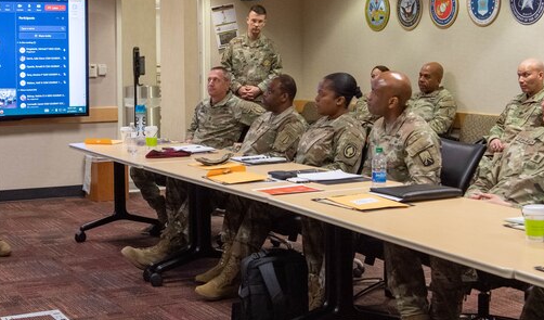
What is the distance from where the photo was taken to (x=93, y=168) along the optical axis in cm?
871

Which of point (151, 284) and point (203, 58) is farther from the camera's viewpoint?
point (203, 58)

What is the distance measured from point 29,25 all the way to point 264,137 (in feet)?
12.2

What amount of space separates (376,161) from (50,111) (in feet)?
16.6

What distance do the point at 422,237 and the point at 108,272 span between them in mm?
3220

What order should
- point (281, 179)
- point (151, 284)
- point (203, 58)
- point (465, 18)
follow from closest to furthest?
point (281, 179) < point (151, 284) < point (465, 18) < point (203, 58)

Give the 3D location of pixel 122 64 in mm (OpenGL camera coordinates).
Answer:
(-1551, 993, -9841)

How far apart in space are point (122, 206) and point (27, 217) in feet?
4.15

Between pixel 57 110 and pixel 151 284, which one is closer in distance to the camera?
pixel 151 284

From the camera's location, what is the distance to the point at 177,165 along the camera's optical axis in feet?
17.7

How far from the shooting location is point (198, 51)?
985cm

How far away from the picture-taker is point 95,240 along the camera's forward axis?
7.02 meters

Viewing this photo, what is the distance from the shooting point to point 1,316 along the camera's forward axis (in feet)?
16.4

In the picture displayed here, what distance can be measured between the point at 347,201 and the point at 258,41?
14.9ft

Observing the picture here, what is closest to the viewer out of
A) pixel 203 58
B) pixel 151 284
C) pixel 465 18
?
pixel 151 284

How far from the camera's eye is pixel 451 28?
794 centimetres

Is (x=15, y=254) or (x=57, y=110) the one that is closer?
(x=15, y=254)

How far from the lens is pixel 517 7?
23.8 ft

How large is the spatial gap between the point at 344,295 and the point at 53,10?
5.35 m

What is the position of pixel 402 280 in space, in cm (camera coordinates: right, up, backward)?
(54, -50, -394)

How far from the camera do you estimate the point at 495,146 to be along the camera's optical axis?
655cm

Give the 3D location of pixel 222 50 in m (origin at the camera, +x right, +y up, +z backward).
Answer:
(-0.51, 1.13, -9.73)

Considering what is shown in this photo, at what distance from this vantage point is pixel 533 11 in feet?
23.3
